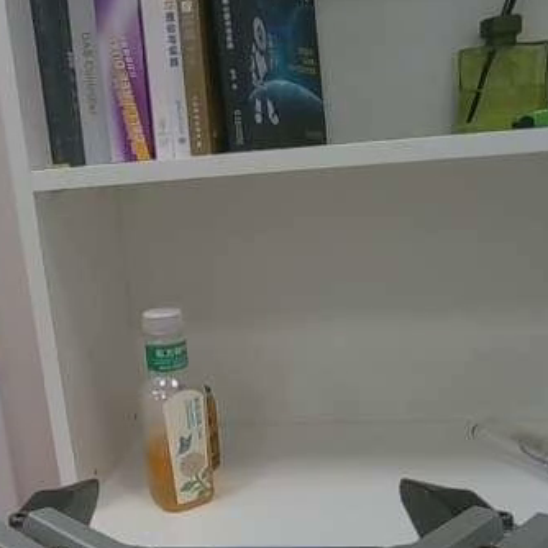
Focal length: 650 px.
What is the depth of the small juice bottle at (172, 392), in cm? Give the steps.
Actual span ≈ 19.8 cm
Opposite edges: (165, 309), (183, 509)
Apparent span = √((183 − 165)² + (509 − 309)²) = 201 px
Distance from the camera = focal length × actual span / apparent span = 650 × 19.8 / 201 = 64.0 cm
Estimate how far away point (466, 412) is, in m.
0.790
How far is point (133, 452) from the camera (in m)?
0.783
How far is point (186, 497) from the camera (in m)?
0.634
